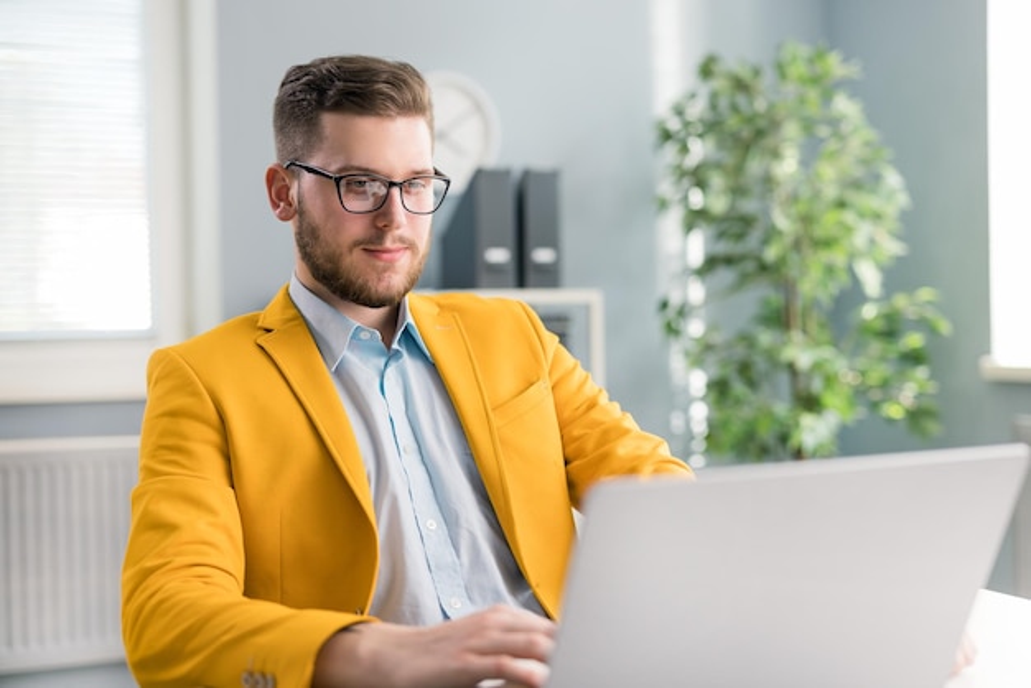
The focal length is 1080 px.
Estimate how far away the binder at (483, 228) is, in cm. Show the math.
Edge pixels: (480, 168), (479, 288)
Actual size ≈ 30.8 cm
Size in the image = √((480 - 479)² + (288 - 168)²) = 120 px
Distance = focal length × actual size / size in the image = 1080 × 30.8 / 120 = 277.2 cm
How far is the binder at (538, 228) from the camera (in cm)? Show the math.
Edge pixels: (538, 170), (538, 287)
Actual size ≈ 30.9 cm
Size in the image = 287 - 170 = 117 px
Distance = focal length × actual size / size in the image = 1080 × 30.9 / 117 = 285.2 cm
